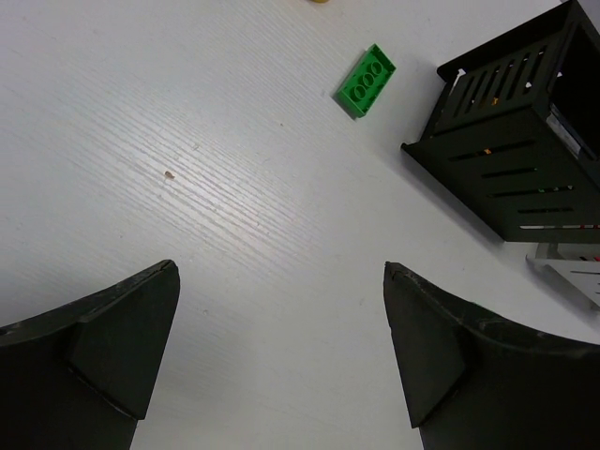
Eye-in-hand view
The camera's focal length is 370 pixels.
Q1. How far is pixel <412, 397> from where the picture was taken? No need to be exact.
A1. From the look of it, pixel <412, 397> is 11 cm from the camera.

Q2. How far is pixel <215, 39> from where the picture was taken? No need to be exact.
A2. From the look of it, pixel <215, 39> is 28 cm from the camera.

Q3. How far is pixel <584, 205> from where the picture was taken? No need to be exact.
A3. From the look of it, pixel <584, 205> is 31 cm from the camera.

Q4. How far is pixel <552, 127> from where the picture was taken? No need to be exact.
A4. From the look of it, pixel <552, 127> is 26 cm from the camera.

